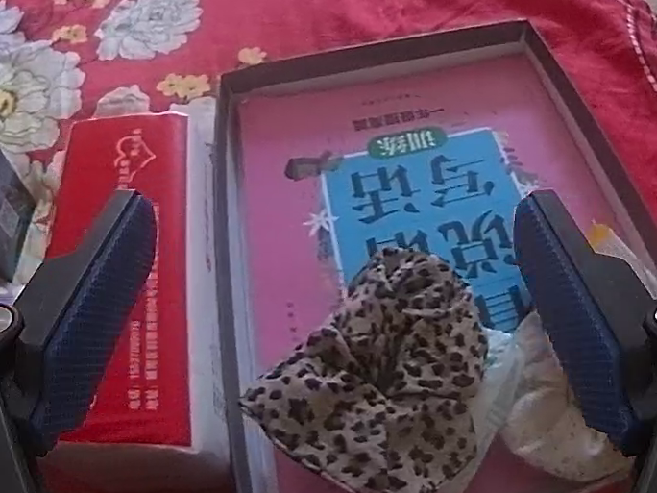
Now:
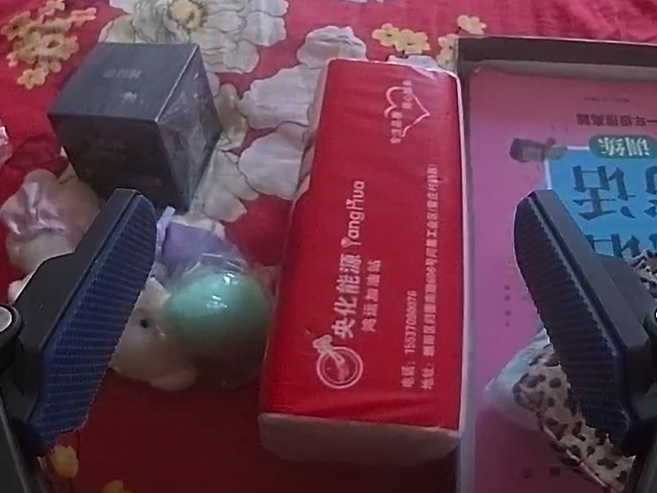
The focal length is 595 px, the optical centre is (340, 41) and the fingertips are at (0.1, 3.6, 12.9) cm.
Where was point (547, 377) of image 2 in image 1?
[266, 390]
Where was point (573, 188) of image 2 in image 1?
[353, 196]
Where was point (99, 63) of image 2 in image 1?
out of view
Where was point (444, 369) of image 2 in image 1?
[168, 390]
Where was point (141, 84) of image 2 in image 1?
out of view
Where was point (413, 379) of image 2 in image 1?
[139, 401]
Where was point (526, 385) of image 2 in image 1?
[247, 399]
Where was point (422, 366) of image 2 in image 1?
[146, 389]
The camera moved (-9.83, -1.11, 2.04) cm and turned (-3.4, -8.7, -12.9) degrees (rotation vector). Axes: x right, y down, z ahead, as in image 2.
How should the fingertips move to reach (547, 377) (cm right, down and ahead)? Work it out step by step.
Same point in image 1: (266, 390)
Lens distortion: too large to triangulate
Depth ≈ 18.1 cm
Right of the camera ≈ 7.5 cm
Down from the camera ≈ 12.2 cm
From the fingertips = (right, down, depth) - fingertips = (7.5, 12.2, 18.1) - (0.1, 3.6, 12.9) = (7.4, 8.6, 5.2) cm
Between the fingers? no
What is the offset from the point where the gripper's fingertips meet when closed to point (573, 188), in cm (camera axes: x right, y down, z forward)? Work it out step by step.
Same point in image 1: (353, 196)
Lens distortion: too large to triangulate
Depth ≈ 32.7 cm
Right of the camera ≈ 13.9 cm
Down from the camera ≈ 8.8 cm
From the fingertips = (right, down, depth) - fingertips = (13.9, 8.8, 32.7) - (0.1, 3.6, 12.9) = (13.8, 5.2, 19.8) cm
Between the fingers? no
